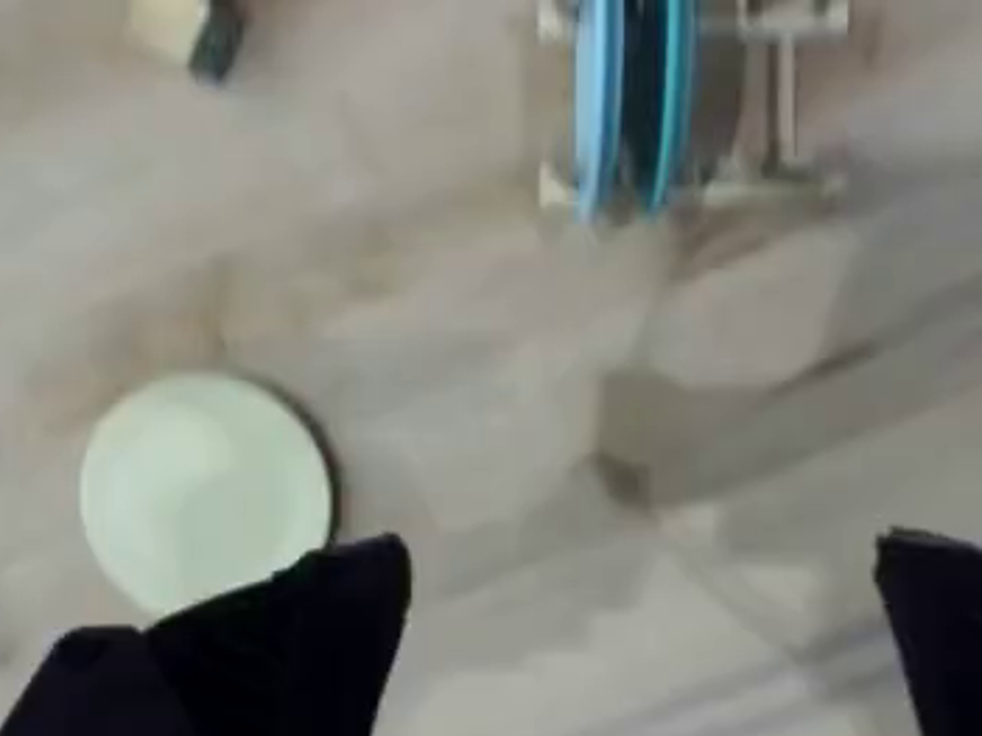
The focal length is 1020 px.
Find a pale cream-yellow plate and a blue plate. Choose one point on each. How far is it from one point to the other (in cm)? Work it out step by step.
Pale cream-yellow plate: at (208, 491), depth ~ 46.2 cm
Blue plate: at (602, 102), depth ~ 33.1 cm
Difference across the image ~ 22.2 cm
Depth difference = 46.2 - 33.1 = 13.1 cm
Total distance = sqrt(difference across the image**2 + depth difference**2) = sqrt(22.2**2 + 13.1**2) = 25.8 cm
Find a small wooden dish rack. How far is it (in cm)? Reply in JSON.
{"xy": [779, 102], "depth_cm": 42.5}
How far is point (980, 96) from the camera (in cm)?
42.5
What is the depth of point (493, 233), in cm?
44.3
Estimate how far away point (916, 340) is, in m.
0.436
